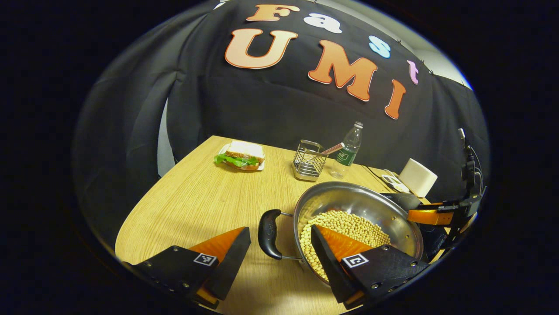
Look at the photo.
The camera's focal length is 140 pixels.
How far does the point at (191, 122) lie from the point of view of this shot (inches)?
Looks like 23 in.
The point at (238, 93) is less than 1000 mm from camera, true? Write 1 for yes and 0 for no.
1
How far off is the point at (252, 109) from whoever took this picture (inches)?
It's about 24 in away.
